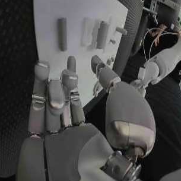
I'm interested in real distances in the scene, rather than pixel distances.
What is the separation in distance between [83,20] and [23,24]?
126 mm

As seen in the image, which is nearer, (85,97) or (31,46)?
(31,46)

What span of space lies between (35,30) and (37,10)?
1.03 inches

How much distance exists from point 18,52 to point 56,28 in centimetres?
7.5

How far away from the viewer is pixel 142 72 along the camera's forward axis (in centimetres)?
35.4

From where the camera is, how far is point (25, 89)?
128 mm

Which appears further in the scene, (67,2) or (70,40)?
(70,40)

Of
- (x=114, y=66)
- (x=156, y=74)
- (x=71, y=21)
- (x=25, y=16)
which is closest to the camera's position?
(x=25, y=16)

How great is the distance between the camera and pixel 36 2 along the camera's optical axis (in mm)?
68

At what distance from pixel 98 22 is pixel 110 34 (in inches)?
3.37

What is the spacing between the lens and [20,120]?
147 mm

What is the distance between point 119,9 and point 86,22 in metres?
0.183

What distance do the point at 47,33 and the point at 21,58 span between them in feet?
0.187

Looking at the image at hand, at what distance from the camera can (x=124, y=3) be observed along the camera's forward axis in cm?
23.4

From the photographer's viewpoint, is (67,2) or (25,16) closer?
(25,16)

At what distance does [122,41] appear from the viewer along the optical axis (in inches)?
16.05

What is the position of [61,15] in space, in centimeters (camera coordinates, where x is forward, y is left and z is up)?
(10.9, 5.1, 10.6)

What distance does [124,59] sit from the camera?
0.656 metres

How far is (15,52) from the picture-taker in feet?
0.275

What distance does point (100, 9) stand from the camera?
0.165 m

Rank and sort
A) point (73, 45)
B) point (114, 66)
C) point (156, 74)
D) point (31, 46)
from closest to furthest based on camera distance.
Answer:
1. point (31, 46)
2. point (73, 45)
3. point (156, 74)
4. point (114, 66)

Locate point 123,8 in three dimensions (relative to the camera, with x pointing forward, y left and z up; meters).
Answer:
(0.244, -0.146, 0.269)

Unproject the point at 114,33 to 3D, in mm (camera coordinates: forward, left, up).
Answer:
(275, -98, 179)
